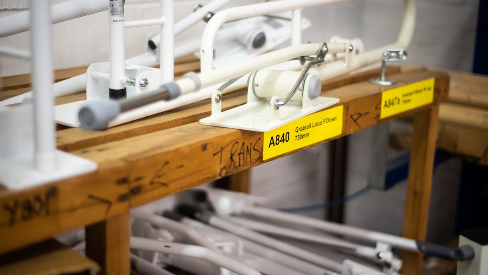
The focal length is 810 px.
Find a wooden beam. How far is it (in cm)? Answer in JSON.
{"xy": [419, 185], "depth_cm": 176.3}
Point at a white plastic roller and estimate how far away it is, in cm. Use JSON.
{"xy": [283, 84], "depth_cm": 134.7}
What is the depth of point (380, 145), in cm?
196.2
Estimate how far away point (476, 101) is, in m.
1.859
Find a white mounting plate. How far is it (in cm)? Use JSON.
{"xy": [262, 115], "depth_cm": 132.6}
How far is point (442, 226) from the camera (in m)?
2.566
